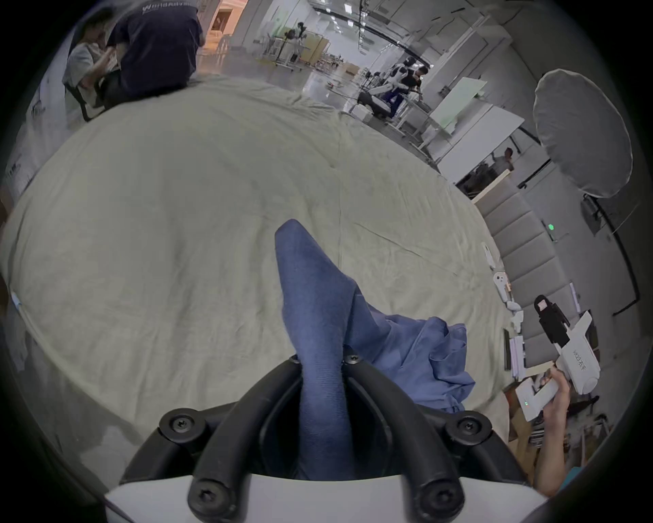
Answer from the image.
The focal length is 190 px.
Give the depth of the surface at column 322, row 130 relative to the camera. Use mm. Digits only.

519

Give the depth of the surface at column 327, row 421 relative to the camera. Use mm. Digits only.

68

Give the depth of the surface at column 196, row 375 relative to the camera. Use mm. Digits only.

147

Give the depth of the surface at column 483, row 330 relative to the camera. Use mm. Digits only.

431

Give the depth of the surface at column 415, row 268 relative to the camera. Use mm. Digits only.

386

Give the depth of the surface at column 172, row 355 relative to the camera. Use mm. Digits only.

144

